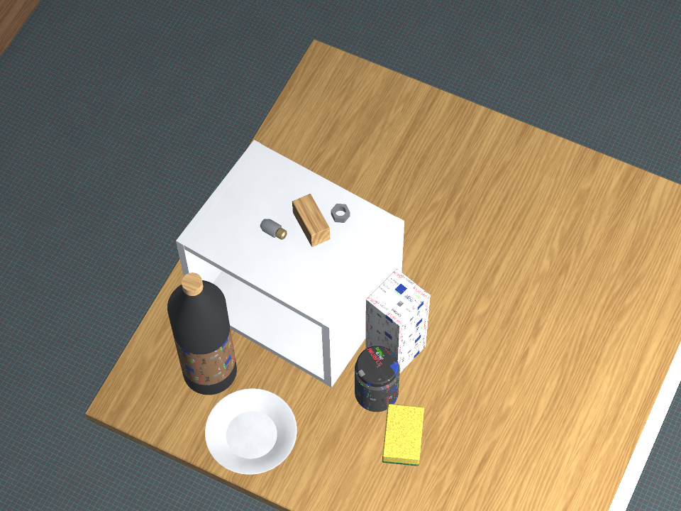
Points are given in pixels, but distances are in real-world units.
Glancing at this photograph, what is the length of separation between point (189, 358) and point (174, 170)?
3.583ft

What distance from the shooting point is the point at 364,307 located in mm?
2456

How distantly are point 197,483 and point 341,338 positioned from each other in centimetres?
79.4

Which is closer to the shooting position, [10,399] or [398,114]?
[398,114]

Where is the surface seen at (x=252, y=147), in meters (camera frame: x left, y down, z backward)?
(0.140, -0.171, -2.479)

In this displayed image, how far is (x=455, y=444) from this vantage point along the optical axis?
8.119ft

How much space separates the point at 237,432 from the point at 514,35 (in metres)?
1.475

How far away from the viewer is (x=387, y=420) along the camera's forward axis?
8.081 ft

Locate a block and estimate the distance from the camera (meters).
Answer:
(311, 220), 2.373 meters

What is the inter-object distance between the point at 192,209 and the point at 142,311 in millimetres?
265

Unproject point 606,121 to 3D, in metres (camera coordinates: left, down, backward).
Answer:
(-0.592, -0.299, -3.485)

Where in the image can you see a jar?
(377, 378)

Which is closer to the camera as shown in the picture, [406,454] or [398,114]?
[406,454]

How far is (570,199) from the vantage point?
8.807 feet

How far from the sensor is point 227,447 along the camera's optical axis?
2.470 meters

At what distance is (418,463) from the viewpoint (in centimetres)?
244.9

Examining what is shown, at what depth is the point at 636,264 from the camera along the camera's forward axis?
8.608 ft

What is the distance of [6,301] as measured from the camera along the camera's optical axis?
3.286m

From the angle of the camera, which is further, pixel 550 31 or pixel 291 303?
pixel 550 31
